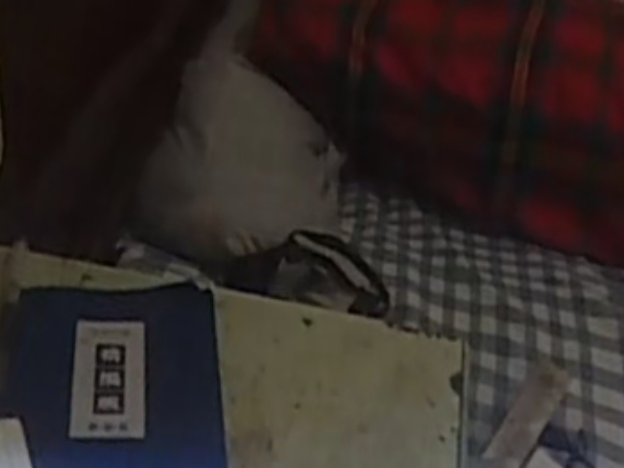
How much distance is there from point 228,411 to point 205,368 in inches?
1.50

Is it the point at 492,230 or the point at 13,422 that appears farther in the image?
the point at 492,230

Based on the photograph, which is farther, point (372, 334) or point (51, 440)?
point (372, 334)

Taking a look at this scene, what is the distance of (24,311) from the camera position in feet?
2.365

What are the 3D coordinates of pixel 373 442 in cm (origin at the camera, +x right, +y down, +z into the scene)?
(3.6, 12.4, 67.8)

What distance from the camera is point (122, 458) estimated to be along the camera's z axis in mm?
644

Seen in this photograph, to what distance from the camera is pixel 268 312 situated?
29.52 inches

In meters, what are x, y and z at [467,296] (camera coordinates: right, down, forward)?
(0.172, 0.070, 1.278)

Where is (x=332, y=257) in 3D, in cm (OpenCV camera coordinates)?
(2.2, 2.5, 122.0)

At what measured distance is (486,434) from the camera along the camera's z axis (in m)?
1.109

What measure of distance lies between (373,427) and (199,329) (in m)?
0.133

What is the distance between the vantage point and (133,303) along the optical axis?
0.741m

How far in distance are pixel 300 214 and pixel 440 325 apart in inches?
8.06

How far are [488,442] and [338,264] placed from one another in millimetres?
255

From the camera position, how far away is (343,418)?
0.684 m

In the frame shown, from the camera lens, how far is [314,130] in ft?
4.595

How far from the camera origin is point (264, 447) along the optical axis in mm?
662

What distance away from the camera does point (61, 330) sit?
0.714 meters

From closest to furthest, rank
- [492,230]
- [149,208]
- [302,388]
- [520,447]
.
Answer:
[302,388]
[520,447]
[149,208]
[492,230]

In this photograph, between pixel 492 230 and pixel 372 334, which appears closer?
pixel 372 334

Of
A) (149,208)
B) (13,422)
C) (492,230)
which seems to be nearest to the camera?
(13,422)

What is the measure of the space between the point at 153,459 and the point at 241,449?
2.07 inches

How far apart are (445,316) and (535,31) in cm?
33.6
